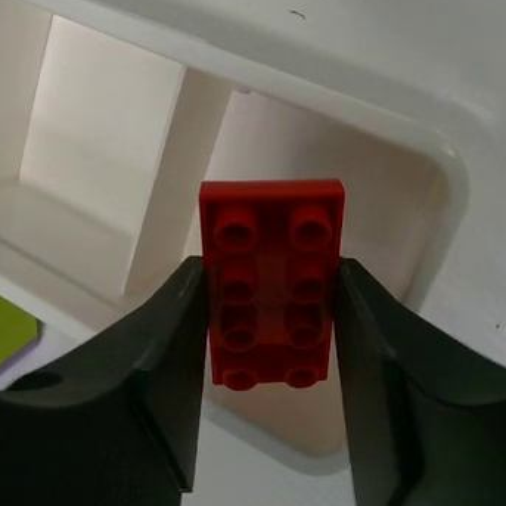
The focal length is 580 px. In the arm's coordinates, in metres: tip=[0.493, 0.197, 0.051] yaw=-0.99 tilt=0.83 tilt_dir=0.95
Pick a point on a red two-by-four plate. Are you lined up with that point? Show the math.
Red two-by-four plate: at (272, 232)
Going straight down, the gripper lands at: (271, 271)
Offset right in the picture ≈ 0.008 m
Offset up in the picture ≈ 0.014 m
Picture right, in the arm's axes = (cos(yaw), sin(yaw)) = (cos(-0.99), sin(-0.99)) = (0.549, -0.836)
Picture up, in the arm's axes = (-sin(yaw), cos(yaw)) = (0.836, 0.549)
Move = offset right × picture right + offset up × picture up = 0.008 × (0.549, -0.836) + 0.014 × (0.836, 0.549) = (0.016, 0.001) m
New position = tip + move = (0.493, 0.197) + (0.016, 0.001) = (0.509, 0.198) m
Distance to move = √(0.016² + 0.001²) = 0.016 m
Lined up (within 0.02 m)? 0.016 < 0.02, so yes
